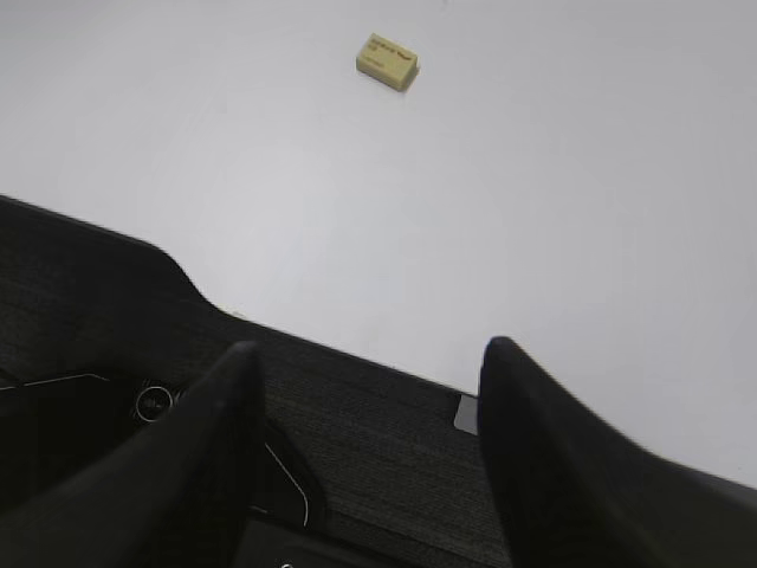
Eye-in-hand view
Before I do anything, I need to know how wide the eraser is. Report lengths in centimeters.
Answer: 2.3 cm
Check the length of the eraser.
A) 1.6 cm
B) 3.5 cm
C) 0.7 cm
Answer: B) 3.5 cm
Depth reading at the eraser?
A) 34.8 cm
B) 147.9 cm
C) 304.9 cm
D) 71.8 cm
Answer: A) 34.8 cm
